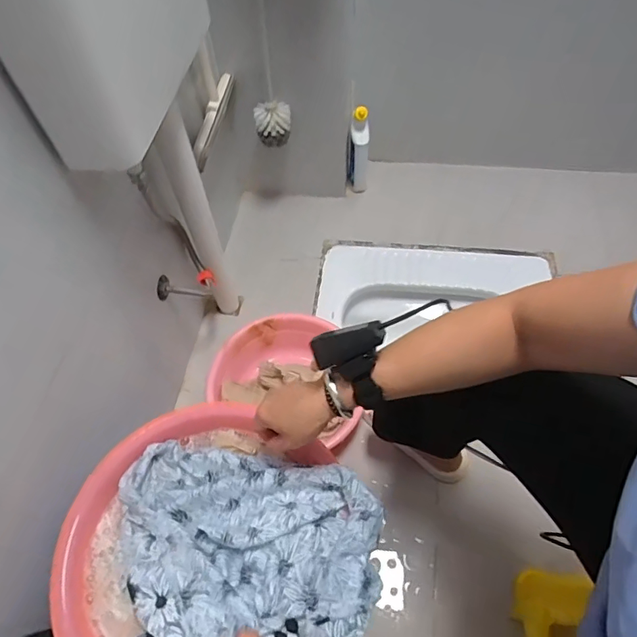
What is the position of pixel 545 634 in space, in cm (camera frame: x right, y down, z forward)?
(30.4, 42.6, 62.8)

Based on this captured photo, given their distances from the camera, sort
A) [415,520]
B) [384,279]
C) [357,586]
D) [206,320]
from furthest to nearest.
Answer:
1. [384,279]
2. [206,320]
3. [415,520]
4. [357,586]

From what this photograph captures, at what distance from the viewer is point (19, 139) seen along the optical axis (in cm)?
51.5

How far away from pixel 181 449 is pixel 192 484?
2.02 inches

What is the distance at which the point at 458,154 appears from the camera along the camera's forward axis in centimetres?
126.5

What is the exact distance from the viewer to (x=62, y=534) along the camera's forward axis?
525 millimetres

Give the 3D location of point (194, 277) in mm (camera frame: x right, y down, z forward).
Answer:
(-247, -79, 932)

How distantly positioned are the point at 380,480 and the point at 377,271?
54.2cm

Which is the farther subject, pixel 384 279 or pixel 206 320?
pixel 384 279

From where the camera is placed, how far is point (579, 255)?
1290 mm

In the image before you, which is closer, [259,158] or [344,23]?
[344,23]

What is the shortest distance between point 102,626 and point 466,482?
2.010 ft

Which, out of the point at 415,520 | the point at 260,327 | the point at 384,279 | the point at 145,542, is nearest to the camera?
the point at 145,542

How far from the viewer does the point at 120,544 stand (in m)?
0.548

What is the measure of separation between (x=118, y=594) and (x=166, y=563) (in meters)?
0.071

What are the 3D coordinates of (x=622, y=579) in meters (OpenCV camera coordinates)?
(0.167, 0.144, 0.260)

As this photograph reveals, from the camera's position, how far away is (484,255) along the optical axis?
1.141m

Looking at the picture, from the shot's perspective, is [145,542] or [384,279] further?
[384,279]

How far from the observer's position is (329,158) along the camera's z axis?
1256mm

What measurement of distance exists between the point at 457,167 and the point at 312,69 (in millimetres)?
491

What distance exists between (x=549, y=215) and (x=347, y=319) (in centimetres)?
63.5

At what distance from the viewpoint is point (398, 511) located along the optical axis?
83.4 centimetres

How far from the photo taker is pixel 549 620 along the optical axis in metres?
0.630
